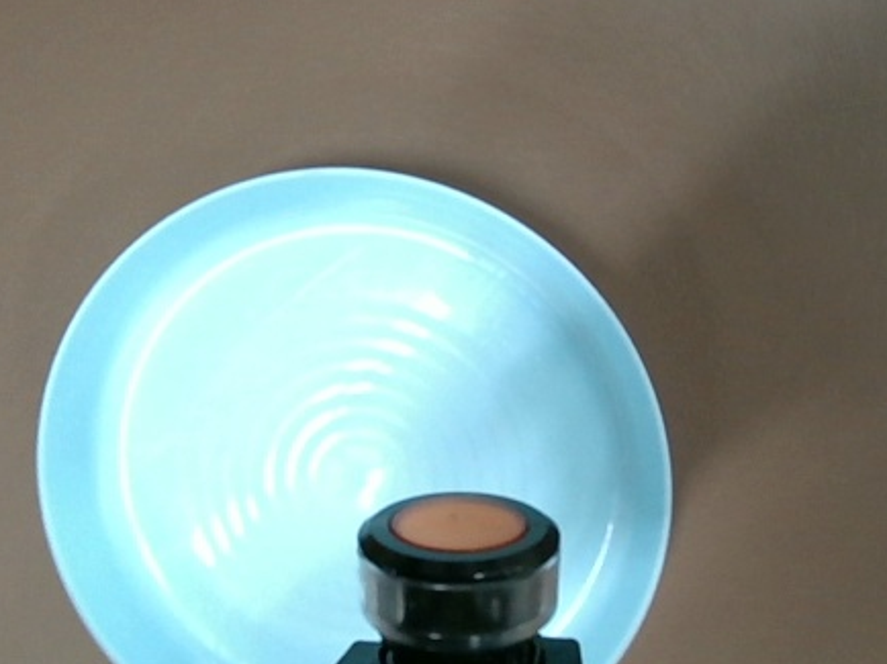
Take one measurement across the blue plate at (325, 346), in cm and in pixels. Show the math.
Physical span ~ 18.2 cm
Opposite edges: (40, 479), (657, 403)
Span in the image = sqrt((657 - 40)**2 + (479 - 403)**2) = 622 px
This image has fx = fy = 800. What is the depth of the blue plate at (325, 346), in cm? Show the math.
Depth = focal length * physical span / span in the image = 800 * 18.2 / 622 = 23.4 cm
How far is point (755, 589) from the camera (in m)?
0.25
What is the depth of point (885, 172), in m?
0.22
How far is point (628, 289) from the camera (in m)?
0.23
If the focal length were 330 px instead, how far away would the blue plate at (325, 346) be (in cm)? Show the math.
Depth = focal length * physical span / span in the image = 330 * 18.2 / 622 = 9.7 cm
